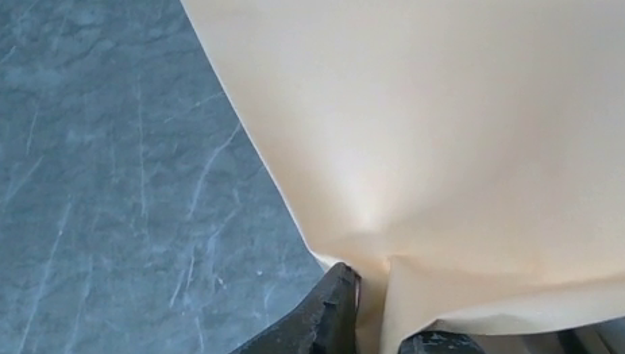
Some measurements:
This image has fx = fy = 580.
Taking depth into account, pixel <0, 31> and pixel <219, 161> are 204 mm apart.
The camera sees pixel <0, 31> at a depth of 446 mm.
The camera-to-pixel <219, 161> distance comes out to 360 mm.
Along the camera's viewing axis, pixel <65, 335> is 403 mm out.
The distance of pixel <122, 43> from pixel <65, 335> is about 194 mm.
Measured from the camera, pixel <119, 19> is 400 mm away.
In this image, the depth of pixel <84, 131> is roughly 407 mm.
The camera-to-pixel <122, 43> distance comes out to 398 mm.
